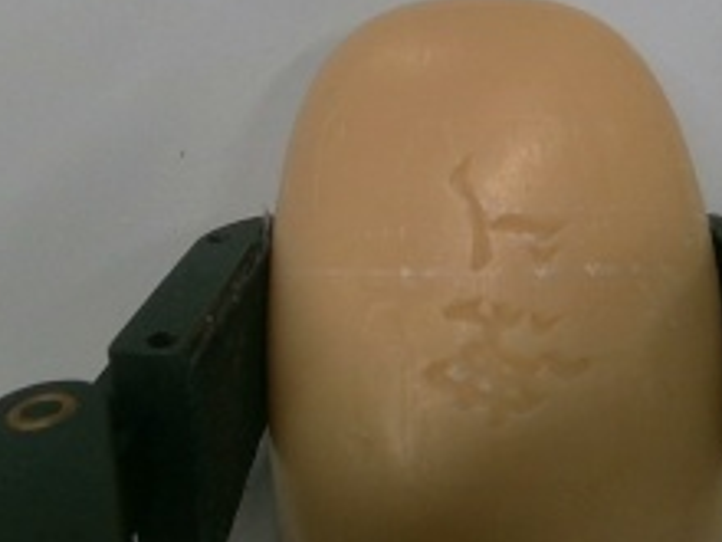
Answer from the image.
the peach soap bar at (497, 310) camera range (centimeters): 7.2
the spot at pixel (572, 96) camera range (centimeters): 7.9
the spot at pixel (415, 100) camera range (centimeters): 8.0
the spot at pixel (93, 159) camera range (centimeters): 11.7
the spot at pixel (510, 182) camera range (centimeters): 7.5
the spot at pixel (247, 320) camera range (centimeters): 8.1
